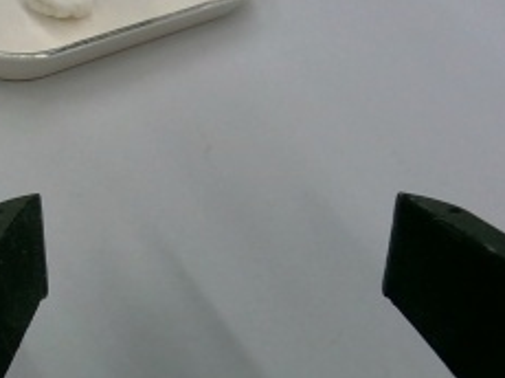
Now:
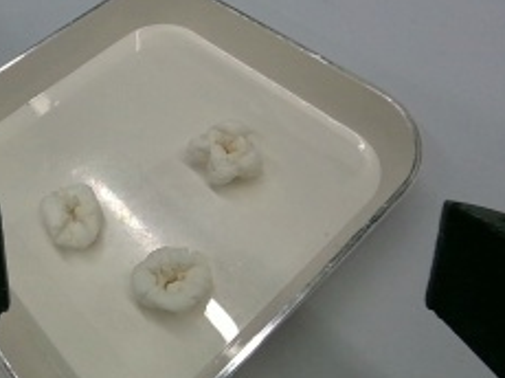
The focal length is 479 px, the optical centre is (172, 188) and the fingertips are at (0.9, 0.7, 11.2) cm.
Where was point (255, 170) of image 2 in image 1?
out of view
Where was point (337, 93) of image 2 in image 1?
out of view
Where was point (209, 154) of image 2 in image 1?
out of view
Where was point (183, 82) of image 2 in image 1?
out of view
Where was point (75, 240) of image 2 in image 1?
out of view
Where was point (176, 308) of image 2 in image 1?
[60, 8]
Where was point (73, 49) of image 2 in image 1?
out of view
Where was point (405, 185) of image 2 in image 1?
out of view
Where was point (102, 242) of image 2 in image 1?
out of view
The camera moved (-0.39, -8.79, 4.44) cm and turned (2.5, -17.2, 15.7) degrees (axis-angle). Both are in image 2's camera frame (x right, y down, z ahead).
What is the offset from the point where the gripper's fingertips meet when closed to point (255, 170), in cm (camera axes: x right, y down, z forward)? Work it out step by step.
Same point in image 1: out of view, so can't triangulate
Estimated depth ≈ 16.6 cm
Right of the camera = (x − centre x) × depth / focal length = (255 − 172) × 16.6 / 479 = 2.9 cm
Down from the camera = (y − centre y) × depth / focal length = (170 − 188) × 16.6 / 479 = -0.6 cm
From the fingertips = (right, down, depth) − fingertips = (2.9, -0.6, 16.6) − (0.9, 0.7, 11.2) = (2.0, -1.3, 5.4) cm
Between the fingers? no
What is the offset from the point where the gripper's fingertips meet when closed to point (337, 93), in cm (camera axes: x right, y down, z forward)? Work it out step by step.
Same point in image 1: out of view, so can't triangulate
Estimated depth ≈ 17.9 cm
Right of the camera = (x − centre x) × depth / focal length = (337 − 172) × 17.9 / 479 = 6.2 cm
Down from the camera = (y − centre y) × depth / focal length = (93 − 188) × 17.9 / 479 = -3.6 cm
From the fingertips = (right, down, depth) − fingertips = (6.2, -3.6, 17.9) − (0.9, 0.7, 11.2) = (5.3, -4.3, 6.7) cm
Between the fingers? no
